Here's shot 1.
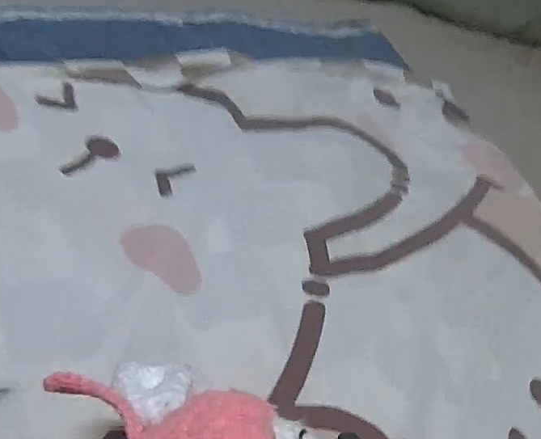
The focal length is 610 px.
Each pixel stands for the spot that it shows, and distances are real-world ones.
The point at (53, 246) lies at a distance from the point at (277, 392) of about 0.116 m.
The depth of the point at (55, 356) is 0.215 m.
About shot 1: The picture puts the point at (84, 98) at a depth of 0.329 m.
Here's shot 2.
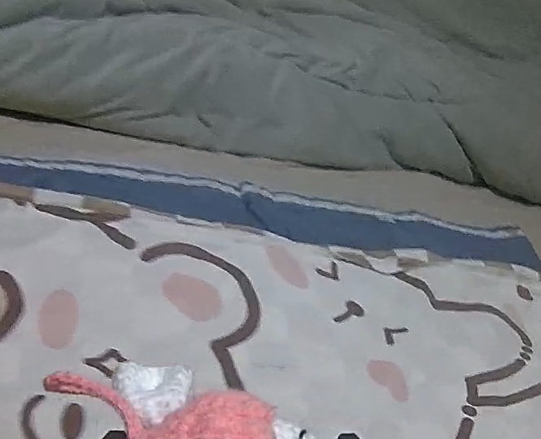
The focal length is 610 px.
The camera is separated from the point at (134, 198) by 0.520 m.
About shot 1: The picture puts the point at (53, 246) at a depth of 0.252 m.
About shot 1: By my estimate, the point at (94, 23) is 0.416 m from the camera.
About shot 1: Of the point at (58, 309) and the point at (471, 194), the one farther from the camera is the point at (471, 194).
